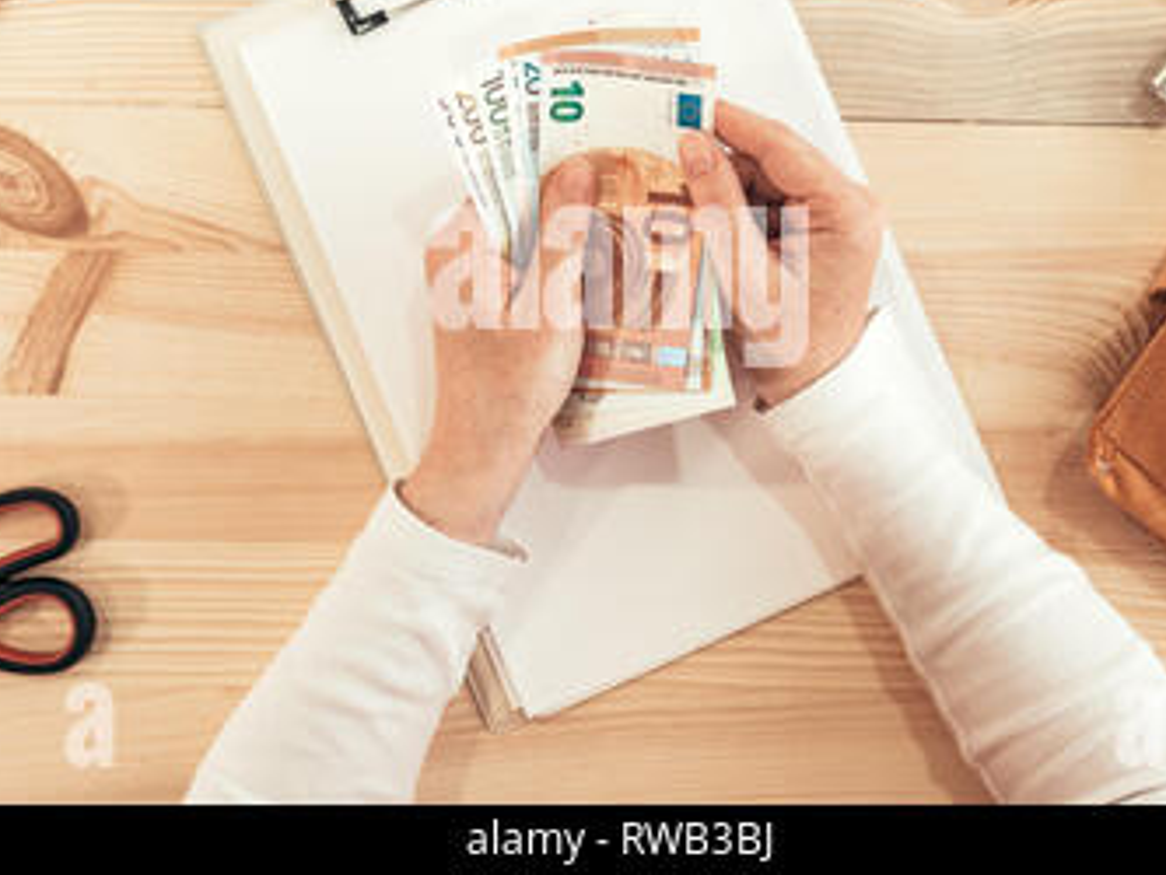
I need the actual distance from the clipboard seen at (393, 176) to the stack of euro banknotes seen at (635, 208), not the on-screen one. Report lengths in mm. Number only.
100
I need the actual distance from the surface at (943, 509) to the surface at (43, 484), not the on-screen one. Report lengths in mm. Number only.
342
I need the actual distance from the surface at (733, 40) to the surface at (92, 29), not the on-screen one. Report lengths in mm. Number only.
249
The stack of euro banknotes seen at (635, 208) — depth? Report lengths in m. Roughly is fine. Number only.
0.52
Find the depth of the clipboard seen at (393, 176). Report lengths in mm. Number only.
555
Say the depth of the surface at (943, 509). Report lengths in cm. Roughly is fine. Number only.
52
